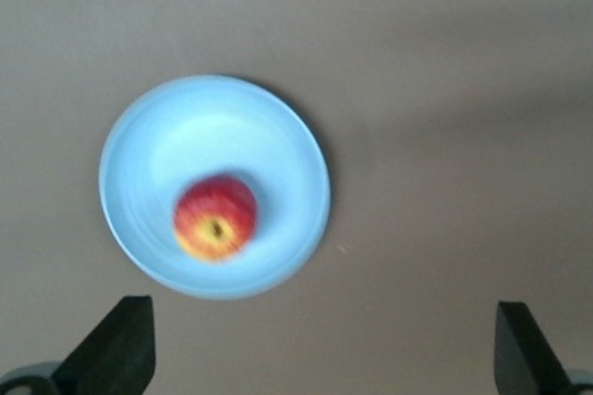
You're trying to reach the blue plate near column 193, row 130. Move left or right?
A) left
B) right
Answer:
A
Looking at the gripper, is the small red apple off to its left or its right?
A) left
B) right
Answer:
A
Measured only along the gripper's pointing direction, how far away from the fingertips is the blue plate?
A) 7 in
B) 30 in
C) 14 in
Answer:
C
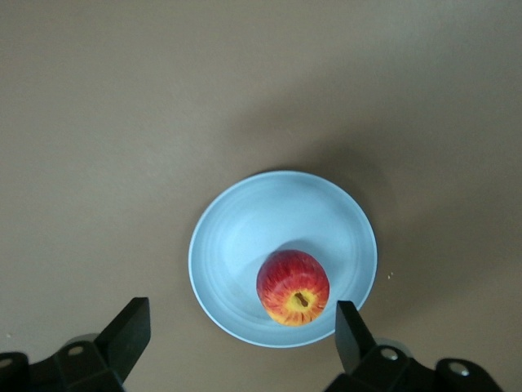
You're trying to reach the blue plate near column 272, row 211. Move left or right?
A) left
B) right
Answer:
B
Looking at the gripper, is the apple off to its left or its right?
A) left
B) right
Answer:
B
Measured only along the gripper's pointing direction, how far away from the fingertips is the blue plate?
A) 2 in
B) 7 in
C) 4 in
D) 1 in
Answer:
B
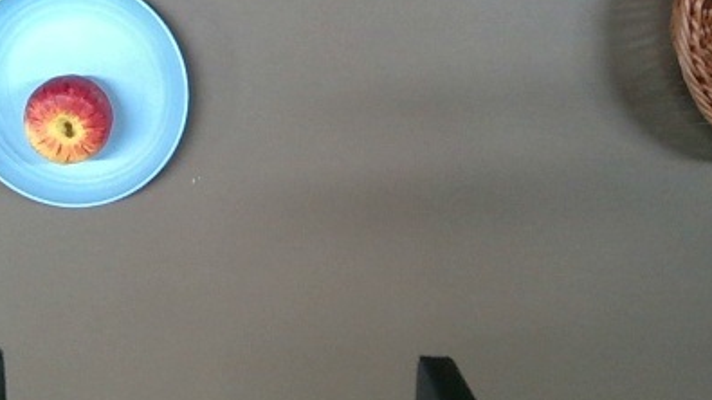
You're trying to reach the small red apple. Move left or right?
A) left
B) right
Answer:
A
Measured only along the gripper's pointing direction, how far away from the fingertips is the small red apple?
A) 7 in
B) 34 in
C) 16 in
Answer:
C
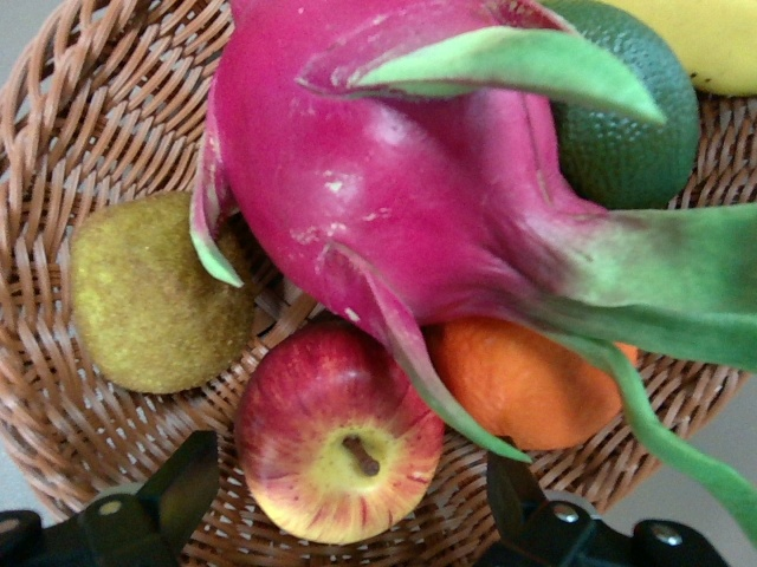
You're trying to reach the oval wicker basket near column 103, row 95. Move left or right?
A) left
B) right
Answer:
A
